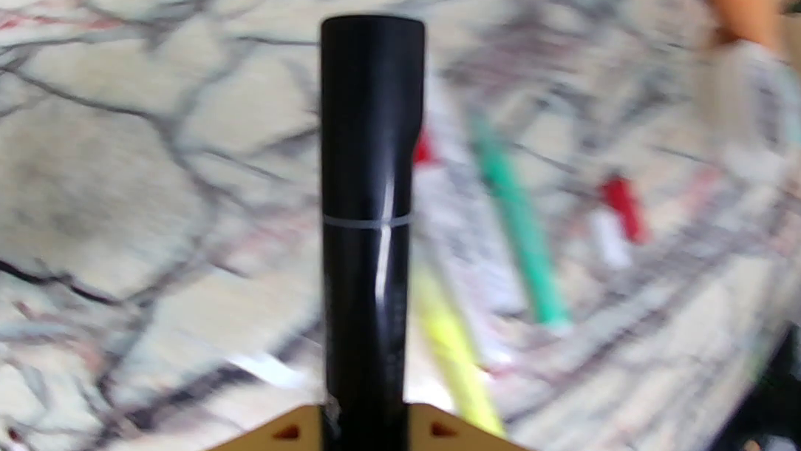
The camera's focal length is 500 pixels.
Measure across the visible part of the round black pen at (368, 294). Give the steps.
Real span ≈ 1.3 cm
Opposite edges: (324, 294), (407, 295)
Apparent span = √((407 − 324)² + (295 − 294)²) = 83 px
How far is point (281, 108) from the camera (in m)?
0.210
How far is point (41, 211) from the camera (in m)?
0.173
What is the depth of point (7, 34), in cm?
17.3
